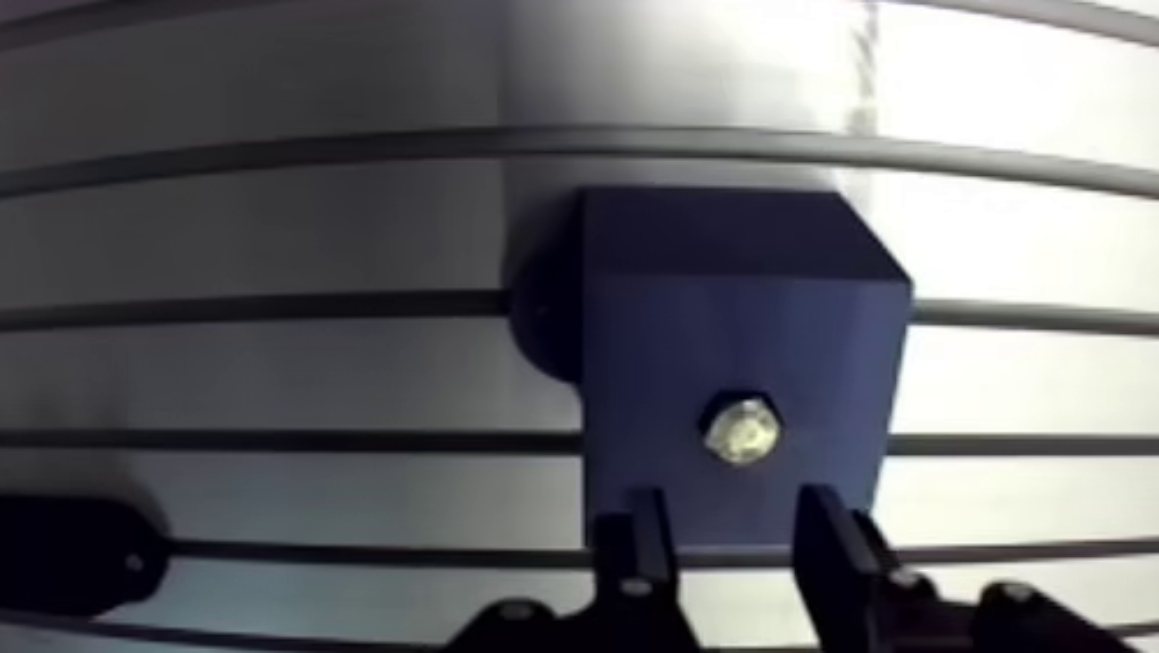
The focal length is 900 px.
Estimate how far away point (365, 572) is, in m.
0.326
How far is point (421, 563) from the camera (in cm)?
32.4
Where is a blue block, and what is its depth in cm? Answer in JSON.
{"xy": [723, 280], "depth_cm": 18.9}
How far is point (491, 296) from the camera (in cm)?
27.2
